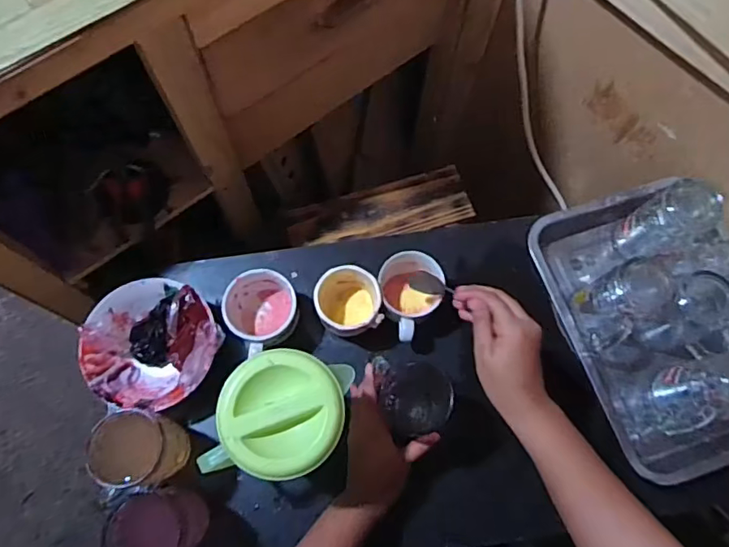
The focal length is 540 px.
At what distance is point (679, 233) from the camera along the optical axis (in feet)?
2.11

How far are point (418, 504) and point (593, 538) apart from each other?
0.24 metres

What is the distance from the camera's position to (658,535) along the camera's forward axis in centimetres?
43.4

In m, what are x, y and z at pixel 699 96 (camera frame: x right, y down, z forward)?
(0.406, -0.214, 0.651)

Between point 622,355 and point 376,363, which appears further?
point 622,355

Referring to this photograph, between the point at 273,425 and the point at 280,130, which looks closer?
the point at 273,425

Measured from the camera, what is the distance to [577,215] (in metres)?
0.71

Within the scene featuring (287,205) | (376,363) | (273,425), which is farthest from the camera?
(287,205)

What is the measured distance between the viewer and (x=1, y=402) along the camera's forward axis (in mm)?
1396

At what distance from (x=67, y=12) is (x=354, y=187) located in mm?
606

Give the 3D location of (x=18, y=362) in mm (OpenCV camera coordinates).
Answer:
(-917, 235, 1422)

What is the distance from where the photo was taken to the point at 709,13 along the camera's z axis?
0.55 m

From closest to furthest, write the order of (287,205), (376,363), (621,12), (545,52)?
(376,363)
(621,12)
(545,52)
(287,205)

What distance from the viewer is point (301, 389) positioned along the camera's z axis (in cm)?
48.0

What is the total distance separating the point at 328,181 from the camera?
1015 millimetres

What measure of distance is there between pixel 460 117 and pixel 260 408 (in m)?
0.72

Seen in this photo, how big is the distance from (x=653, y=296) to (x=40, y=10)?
67.5cm

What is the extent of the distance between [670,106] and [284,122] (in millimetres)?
520

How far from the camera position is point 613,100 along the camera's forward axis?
754 mm

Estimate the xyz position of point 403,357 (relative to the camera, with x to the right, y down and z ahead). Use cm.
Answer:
(5.0, 10.7, 68.6)

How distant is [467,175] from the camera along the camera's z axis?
105.6 cm

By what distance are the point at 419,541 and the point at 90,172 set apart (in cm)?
63.0

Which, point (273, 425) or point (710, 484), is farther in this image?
point (710, 484)
